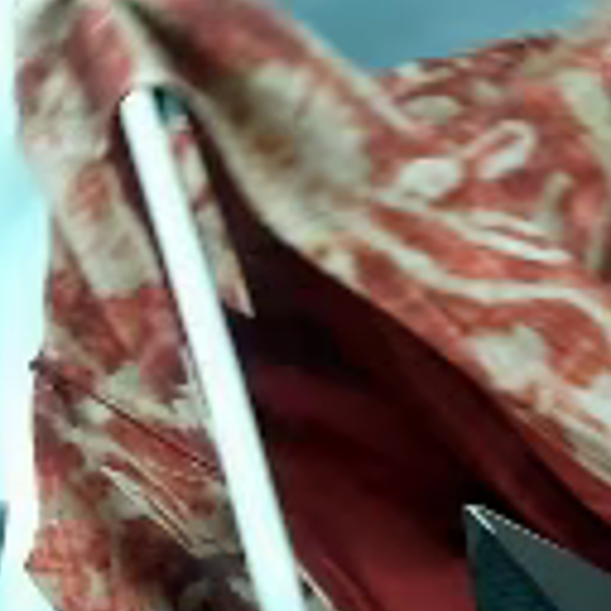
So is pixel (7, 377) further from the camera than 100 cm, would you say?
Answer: no
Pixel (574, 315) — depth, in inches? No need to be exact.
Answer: 10 in
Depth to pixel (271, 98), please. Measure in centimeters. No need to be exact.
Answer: 27 cm
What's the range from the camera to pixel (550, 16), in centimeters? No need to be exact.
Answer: 61 cm
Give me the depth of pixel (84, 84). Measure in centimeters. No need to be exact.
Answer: 27 cm
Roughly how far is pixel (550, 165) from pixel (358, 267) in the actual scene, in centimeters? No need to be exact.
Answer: 19 cm
